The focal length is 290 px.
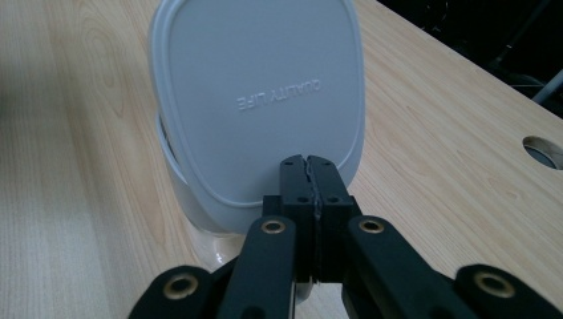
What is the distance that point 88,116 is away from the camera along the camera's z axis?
10.69 inches

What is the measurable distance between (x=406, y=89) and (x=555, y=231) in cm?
20.6

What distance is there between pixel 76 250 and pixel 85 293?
0.031m

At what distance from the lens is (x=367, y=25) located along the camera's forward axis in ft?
1.531

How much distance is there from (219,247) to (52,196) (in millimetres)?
134

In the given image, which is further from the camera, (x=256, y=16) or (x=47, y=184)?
(x=47, y=184)

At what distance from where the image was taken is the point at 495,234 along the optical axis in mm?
245

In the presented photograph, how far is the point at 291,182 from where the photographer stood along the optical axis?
0.090 metres

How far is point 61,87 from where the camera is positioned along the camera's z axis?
11.48 inches

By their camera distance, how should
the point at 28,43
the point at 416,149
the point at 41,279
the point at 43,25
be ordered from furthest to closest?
the point at 43,25
the point at 28,43
the point at 416,149
the point at 41,279

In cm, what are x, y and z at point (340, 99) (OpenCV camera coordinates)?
(2.5, -2.6, 12.3)

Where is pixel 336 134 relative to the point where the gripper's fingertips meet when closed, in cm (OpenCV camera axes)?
(1.6, -1.7, 1.7)

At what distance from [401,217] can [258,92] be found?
0.199 meters

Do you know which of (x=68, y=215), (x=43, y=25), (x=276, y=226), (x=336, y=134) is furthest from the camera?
(x=43, y=25)

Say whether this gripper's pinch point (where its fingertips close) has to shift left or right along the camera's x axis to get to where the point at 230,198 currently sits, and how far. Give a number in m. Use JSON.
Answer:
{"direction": "left", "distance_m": 0.027}

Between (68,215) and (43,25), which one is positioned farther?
(43,25)

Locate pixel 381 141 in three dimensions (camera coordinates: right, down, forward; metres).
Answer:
(0.105, -0.018, 0.300)

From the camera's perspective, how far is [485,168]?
0.967 ft

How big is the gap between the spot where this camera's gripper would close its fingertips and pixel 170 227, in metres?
0.143

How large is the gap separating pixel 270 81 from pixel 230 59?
0.050ft

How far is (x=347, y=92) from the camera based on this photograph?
124 millimetres

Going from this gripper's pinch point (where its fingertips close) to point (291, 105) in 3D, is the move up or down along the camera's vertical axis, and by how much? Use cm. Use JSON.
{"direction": "up", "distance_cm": 2.6}

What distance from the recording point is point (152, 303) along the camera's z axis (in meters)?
0.051

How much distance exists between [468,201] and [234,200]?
248mm

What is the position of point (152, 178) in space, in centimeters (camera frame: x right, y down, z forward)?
(-10.7, 1.6, 23.8)

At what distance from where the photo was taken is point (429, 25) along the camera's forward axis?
1844 millimetres

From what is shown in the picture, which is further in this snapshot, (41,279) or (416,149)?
(416,149)
